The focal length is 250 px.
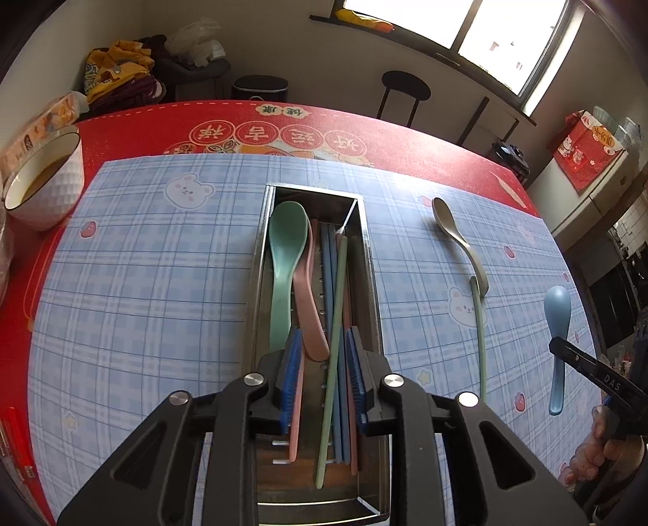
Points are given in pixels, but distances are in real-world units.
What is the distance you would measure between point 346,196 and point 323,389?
17.7 centimetres

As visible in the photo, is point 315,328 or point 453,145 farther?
point 453,145

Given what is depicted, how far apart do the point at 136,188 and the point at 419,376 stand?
378 mm

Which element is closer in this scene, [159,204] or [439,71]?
[159,204]

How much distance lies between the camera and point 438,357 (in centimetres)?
21.5

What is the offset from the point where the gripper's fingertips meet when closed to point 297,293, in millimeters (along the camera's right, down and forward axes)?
(-20, -15, 67)

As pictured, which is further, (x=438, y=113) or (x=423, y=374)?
(x=438, y=113)

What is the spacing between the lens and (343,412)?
0.559ft

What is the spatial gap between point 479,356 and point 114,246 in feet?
1.349

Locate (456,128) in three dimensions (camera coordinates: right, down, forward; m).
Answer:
(0.802, -0.838, 1.155)

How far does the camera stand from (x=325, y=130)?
38.3cm

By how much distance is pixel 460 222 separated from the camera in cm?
33.8

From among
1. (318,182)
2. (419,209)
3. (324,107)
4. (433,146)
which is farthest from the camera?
(324,107)

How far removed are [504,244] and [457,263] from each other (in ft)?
0.524

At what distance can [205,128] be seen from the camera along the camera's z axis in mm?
323

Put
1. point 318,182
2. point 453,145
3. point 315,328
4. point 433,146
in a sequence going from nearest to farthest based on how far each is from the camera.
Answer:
point 315,328, point 318,182, point 433,146, point 453,145

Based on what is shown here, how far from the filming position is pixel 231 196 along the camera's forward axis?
10.16 inches

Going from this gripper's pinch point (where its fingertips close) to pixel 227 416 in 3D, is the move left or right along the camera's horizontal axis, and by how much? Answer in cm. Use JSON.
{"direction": "left", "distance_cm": 2.5}

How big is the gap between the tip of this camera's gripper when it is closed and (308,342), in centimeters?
6.1

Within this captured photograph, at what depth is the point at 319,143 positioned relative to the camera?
0.354 meters

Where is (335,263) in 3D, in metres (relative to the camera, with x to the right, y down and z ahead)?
(0.013, -0.006, 0.237)

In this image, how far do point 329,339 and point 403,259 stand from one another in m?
0.127

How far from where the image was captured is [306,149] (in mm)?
338

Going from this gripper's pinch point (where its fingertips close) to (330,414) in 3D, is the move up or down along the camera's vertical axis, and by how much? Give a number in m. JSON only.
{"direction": "down", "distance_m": 0.077}

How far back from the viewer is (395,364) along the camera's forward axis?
7.97 inches

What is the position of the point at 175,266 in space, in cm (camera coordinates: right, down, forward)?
(-13.4, -0.2, 20.1)

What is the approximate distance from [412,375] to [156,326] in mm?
227
